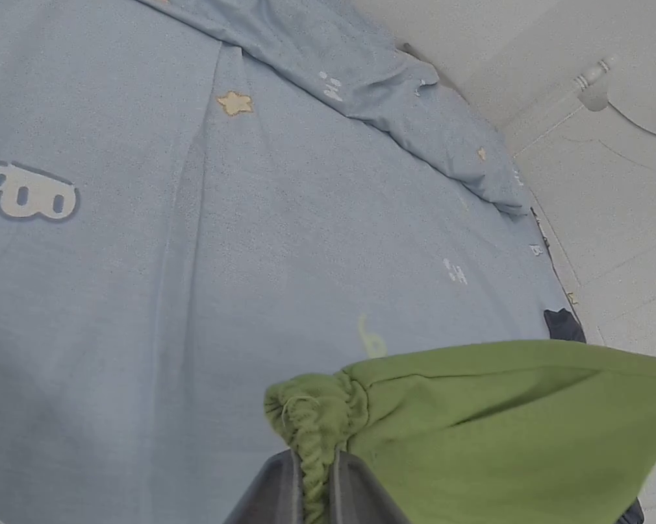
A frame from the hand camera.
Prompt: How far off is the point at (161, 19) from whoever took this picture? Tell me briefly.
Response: The estimated depth of the point at (161, 19) from the camera is 28.0 centimetres.

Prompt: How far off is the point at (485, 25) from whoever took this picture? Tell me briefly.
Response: The estimated depth of the point at (485, 25) from the camera is 127.1 centimetres.

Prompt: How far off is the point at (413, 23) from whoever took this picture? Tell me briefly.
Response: The estimated depth of the point at (413, 23) from the camera is 125.1 centimetres.

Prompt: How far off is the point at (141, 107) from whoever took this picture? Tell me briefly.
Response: The estimated depth of the point at (141, 107) from the camera is 20.7 centimetres.

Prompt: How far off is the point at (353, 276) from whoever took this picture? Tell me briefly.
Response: The estimated depth of the point at (353, 276) from the camera is 26.1 centimetres.

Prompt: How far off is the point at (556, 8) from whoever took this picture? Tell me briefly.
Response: The estimated depth of the point at (556, 8) from the camera is 114.4 centimetres.

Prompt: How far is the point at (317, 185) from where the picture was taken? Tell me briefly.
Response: The estimated depth of the point at (317, 185) from the camera is 29.4 centimetres.

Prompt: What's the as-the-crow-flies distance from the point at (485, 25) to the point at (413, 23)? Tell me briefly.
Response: Going straight from the point at (485, 25) to the point at (413, 23) covers 35.1 centimetres.

